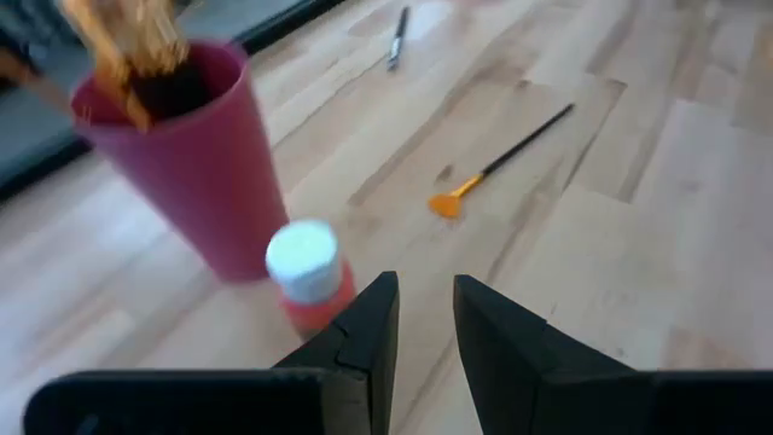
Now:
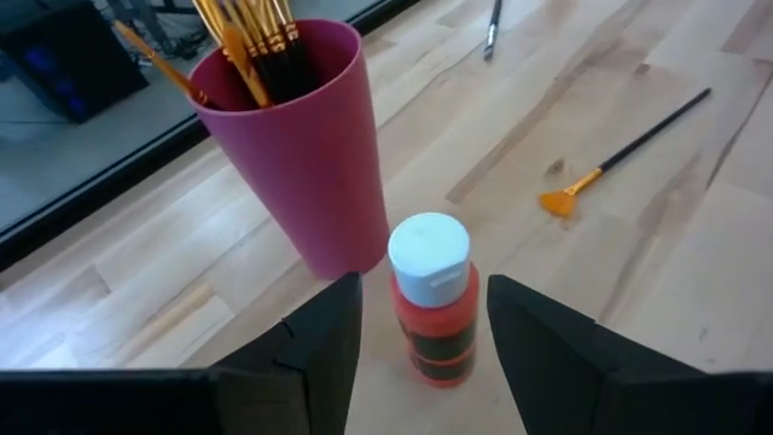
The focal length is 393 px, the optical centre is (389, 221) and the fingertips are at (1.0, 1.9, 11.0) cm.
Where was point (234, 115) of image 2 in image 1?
[118, 138]
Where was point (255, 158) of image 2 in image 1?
[146, 177]
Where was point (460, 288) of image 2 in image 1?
[333, 286]
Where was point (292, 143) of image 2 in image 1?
[180, 162]
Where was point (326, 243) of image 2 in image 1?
[227, 251]
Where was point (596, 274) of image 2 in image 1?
[473, 266]
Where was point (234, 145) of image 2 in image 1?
[123, 165]
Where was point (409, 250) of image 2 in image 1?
[285, 255]
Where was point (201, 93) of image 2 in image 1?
[83, 115]
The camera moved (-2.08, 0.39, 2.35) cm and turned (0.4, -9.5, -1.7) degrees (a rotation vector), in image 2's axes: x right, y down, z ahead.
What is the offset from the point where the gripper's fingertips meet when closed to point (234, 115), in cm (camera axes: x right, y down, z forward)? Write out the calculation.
In image 1: (118, 138)
Lens distortion: small, but there's too little parallax to triangulate reliably
Depth by eye ~ 14.3 cm
Right of the camera = (x - centre x) * depth / focal length = (234 - 389) * 14.3 / 393 = -5.6 cm
Down from the camera = (y - centre y) * depth / focal length = (115 - 221) * 14.3 / 393 = -3.9 cm
From the fingertips = (right, down, depth) - fingertips = (-5.6, -3.9, 14.3) - (1.0, 1.9, 11.0) = (-6.6, -5.8, 3.3) cm
Would the fingertips close on that exact spot? no
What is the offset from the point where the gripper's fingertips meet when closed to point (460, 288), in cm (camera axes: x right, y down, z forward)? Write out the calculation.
In image 1: (333, 286)
Lens distortion: small
With the camera's turn undone = (333, 286) rotated by (-0.4, 9.5, 1.7) degrees = (397, 287)
Shift in x = 397 - 460 = -63 px
Pixels from centre = 397 - 389 = 8 px
Depth = (focal length * move right - pixels from centre * move ahead) / shift = (393 * (-2.08) - 8 * 2.35) / (-63) = (-817.44 - 18.8) / (-63) = -836.24 / (-63) = 13.3 cm
Right of the camera = (x - centre x) * depth / focal length = (460 - 389) * 13.3 / 393 = 2.4 cm
Down from the camera = (y - centre y) * depth / focal length = (288 - 221) * 13.3 / 393 = 2.3 cm
From the fingertips = (right, down, depth) - fingertips = (2.4, 2.3, 13.3) - (1.0, 1.9, 11.0) = (1.4, 0.4, 2.3) cm
Would the fingertips close on that exact spot? no
